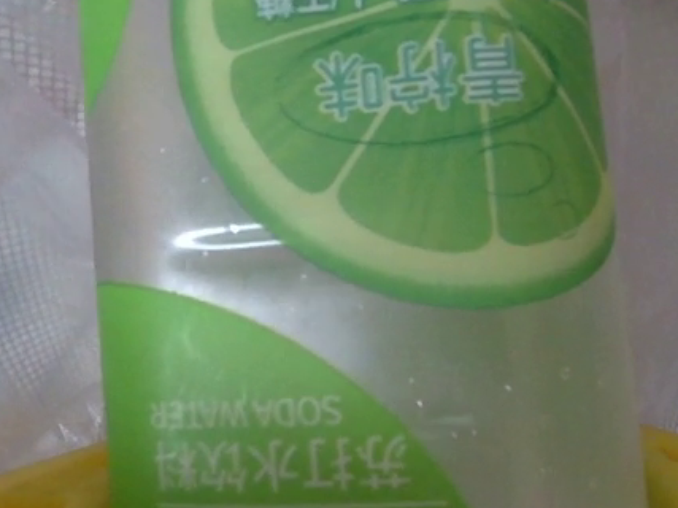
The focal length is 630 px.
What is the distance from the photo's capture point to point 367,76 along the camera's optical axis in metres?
0.06

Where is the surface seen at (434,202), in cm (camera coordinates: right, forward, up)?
(0.9, 6.0, 0.5)

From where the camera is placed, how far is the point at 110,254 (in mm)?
67

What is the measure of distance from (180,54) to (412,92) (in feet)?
0.08

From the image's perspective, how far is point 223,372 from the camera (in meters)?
0.06

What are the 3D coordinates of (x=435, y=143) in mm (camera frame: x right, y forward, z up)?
(9, 60, 11)

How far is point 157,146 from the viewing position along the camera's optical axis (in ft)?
0.21

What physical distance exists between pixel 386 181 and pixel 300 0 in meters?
0.02

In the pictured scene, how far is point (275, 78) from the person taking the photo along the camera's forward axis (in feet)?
0.20

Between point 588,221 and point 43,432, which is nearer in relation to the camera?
point 588,221

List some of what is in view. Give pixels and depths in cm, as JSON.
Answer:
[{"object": "green-labelled bottle", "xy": [361, 253], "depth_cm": 6.0}]

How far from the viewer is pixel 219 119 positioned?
6.3 centimetres

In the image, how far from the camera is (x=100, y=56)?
0.07 metres

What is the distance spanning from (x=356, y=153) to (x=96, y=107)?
29mm

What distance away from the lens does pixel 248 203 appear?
2.44 inches

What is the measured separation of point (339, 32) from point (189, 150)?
1.9 cm

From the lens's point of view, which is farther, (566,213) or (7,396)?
(7,396)
